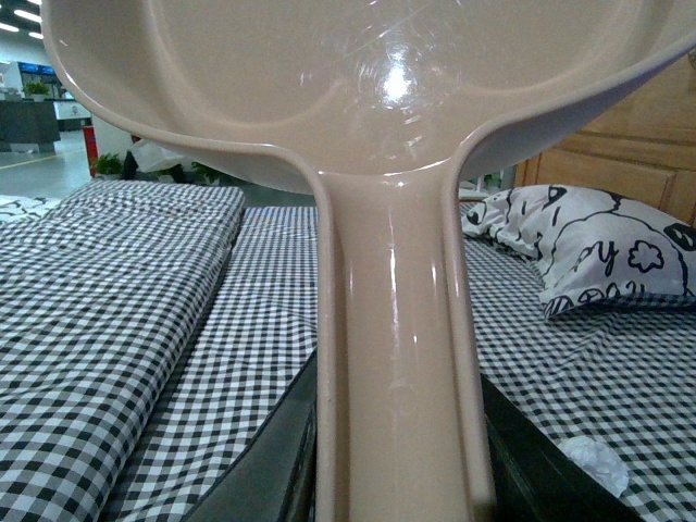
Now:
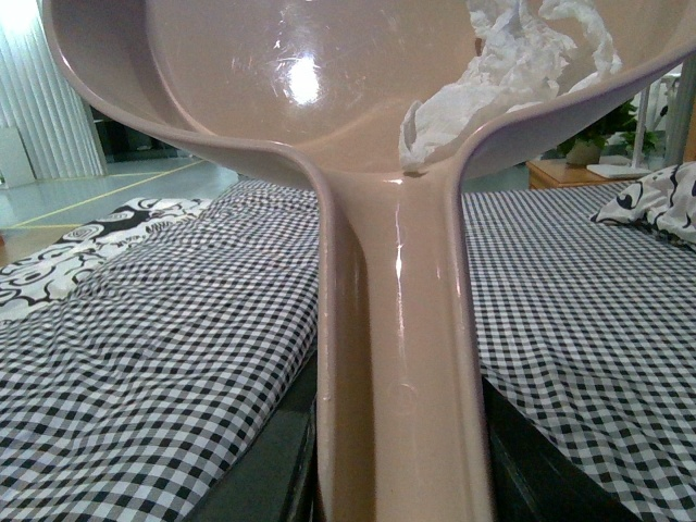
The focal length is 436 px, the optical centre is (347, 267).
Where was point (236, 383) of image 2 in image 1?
[99, 391]
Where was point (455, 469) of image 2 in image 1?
moved
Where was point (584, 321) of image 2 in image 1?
hidden
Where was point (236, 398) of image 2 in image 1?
[99, 407]
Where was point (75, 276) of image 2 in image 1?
out of view
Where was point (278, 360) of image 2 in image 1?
[149, 365]
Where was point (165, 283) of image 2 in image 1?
[2, 286]
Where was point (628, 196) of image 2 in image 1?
[475, 213]
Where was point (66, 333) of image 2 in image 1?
out of view
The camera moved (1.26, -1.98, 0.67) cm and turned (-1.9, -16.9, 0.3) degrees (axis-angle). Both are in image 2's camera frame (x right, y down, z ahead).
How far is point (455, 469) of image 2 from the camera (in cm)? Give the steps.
Same point in image 1: it moved, so can't triangulate
Depth by eye ~ 7.7 cm
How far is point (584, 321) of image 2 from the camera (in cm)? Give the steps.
Same point in image 1: hidden, so can't triangulate
Depth by eye ~ 72.0 cm
